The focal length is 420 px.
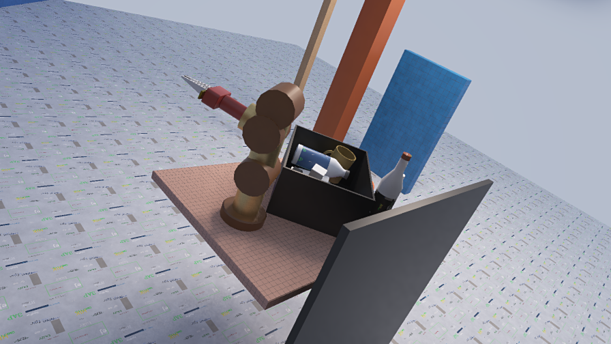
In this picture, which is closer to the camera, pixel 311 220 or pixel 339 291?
pixel 339 291

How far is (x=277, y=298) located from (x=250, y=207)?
0.929 ft

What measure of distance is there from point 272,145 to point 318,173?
0.953ft

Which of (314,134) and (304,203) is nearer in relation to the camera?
(304,203)

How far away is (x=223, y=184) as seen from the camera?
1375 millimetres

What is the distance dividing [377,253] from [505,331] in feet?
5.688

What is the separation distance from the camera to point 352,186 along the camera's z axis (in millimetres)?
1648

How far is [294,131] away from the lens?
1.541 meters

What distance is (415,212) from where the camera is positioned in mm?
1011

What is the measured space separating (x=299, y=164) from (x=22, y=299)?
1056 mm

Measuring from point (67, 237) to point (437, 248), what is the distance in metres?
1.476

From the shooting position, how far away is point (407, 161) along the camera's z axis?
134.9cm

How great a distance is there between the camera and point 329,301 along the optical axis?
938mm

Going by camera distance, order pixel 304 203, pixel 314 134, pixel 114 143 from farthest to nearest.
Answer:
pixel 114 143
pixel 314 134
pixel 304 203

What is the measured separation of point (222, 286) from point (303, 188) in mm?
793

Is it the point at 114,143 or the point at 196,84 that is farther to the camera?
the point at 114,143

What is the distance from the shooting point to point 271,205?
131.1 centimetres

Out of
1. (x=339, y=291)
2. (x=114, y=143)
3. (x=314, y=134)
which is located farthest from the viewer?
(x=114, y=143)

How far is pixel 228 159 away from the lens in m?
2.852

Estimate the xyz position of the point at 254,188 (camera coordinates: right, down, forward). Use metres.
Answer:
(-0.138, 0.044, 1.138)

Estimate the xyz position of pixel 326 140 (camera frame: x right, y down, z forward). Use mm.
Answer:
(83, -121, 1625)

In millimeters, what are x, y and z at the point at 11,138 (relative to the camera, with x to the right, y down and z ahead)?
(-1537, -173, 2190)

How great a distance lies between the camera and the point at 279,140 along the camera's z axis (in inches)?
42.04
